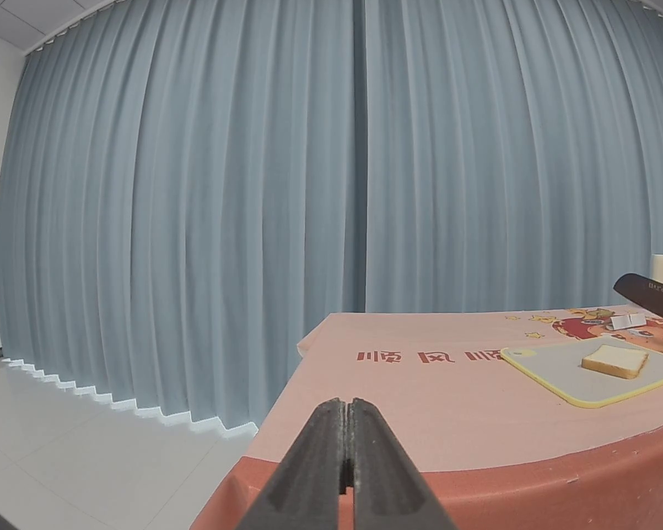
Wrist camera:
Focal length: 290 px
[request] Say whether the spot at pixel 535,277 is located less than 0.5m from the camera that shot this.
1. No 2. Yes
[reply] 1. No
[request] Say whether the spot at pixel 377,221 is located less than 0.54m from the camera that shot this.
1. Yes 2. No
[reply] 2. No
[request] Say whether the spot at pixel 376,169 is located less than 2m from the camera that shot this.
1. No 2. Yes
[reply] 2. Yes
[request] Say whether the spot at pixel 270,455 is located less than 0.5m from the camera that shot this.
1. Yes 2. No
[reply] 1. Yes
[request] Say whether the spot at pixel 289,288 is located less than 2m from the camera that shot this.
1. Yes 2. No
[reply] 1. Yes
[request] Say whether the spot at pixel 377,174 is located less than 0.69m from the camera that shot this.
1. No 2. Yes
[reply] 1. No
